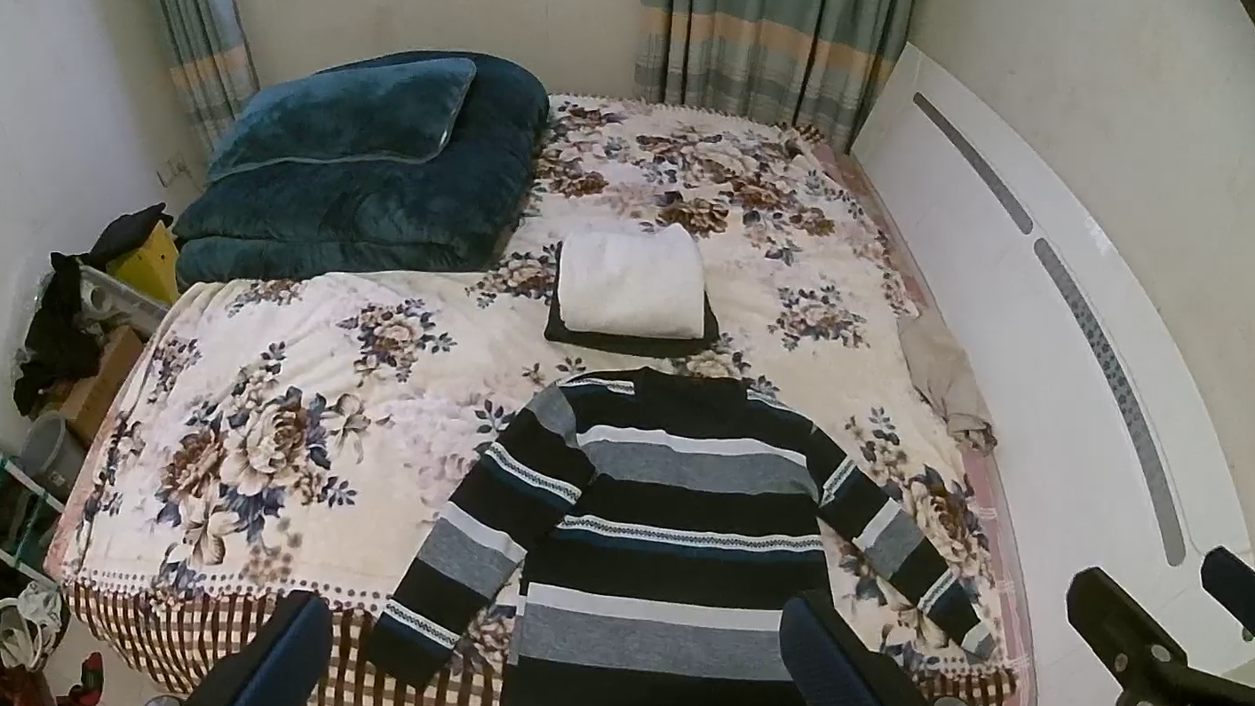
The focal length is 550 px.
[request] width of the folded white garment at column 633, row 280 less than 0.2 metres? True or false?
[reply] false
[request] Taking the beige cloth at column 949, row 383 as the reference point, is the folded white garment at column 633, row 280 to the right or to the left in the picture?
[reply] left
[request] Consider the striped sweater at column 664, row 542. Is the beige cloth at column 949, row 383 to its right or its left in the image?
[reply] right
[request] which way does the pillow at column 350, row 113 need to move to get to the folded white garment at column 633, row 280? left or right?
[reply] right
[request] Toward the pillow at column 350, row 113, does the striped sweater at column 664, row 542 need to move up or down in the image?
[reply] up
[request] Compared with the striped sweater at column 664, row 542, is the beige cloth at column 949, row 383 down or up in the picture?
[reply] up
